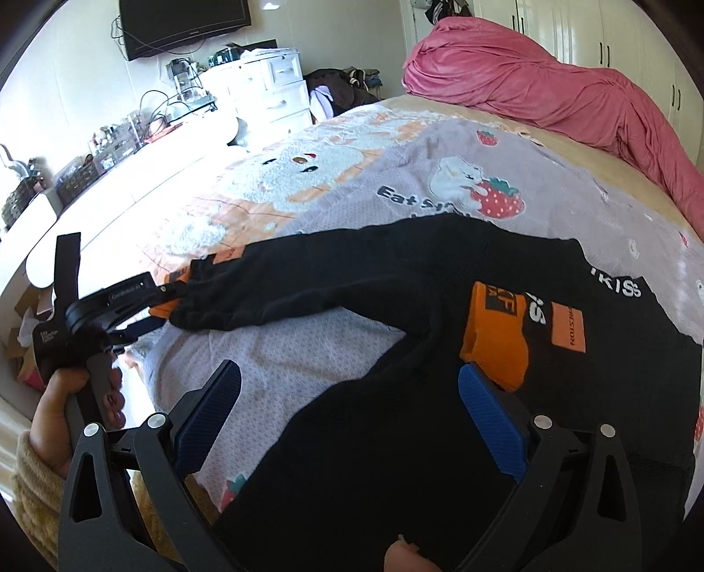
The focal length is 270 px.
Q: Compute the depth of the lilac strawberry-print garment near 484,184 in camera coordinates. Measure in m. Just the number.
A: 0.361
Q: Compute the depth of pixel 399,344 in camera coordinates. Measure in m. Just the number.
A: 0.195
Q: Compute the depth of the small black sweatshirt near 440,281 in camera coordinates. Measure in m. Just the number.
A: 0.222
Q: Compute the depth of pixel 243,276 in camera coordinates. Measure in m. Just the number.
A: 0.271
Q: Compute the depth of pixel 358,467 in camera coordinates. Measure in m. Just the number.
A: 0.133
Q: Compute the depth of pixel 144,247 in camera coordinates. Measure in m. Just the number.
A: 0.378
